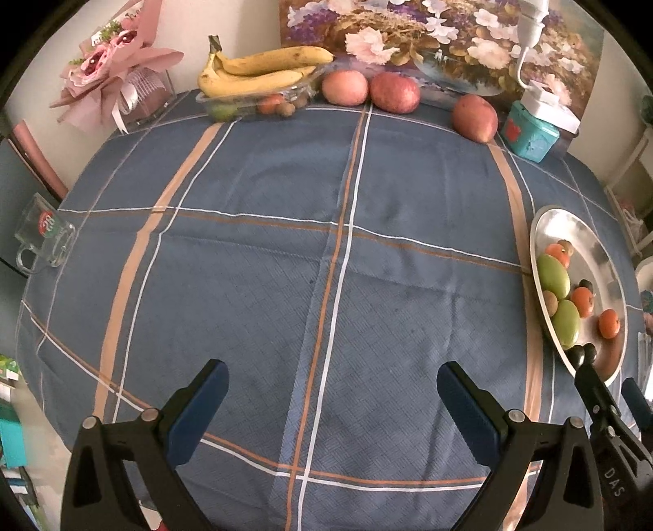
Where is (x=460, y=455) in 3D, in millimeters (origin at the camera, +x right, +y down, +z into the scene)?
(108, 140, 153)

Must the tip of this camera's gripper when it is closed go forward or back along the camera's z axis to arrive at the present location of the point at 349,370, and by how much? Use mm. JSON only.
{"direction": "forward", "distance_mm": 53}

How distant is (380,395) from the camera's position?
176mm

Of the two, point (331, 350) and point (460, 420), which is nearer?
point (460, 420)

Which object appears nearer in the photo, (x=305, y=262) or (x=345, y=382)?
(x=345, y=382)

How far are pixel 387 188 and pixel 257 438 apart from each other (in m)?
0.27

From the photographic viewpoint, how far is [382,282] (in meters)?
0.21

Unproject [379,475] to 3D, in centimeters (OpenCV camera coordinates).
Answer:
(3.8, 14.5, 15.0)

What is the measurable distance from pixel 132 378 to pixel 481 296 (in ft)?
1.13

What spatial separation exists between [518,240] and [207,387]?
316 millimetres

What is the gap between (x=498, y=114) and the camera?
0.986 feet

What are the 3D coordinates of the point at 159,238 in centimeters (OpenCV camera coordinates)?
(-19.2, -5.4, 23.0)

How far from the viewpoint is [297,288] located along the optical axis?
20.8 cm

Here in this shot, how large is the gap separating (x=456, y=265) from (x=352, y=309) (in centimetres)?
11.0

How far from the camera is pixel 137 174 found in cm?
28.0

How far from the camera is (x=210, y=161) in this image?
27.4 centimetres

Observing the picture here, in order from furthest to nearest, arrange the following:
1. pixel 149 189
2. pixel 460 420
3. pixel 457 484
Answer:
pixel 149 189, pixel 457 484, pixel 460 420

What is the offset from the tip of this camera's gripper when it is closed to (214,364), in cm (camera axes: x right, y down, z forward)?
(-4.8, -0.2, -3.7)

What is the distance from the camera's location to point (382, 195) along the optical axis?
246 millimetres

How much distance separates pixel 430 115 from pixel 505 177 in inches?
6.42

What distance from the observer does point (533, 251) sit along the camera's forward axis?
189 millimetres

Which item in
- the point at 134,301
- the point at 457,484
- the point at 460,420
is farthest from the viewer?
the point at 134,301

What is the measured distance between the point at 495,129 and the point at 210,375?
1.448ft

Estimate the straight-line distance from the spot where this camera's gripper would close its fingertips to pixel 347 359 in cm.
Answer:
6.2

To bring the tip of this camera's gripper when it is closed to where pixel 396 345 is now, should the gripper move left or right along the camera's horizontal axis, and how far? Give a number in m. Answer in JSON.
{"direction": "right", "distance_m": 0.052}

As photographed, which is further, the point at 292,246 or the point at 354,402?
the point at 292,246

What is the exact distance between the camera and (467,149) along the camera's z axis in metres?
0.28
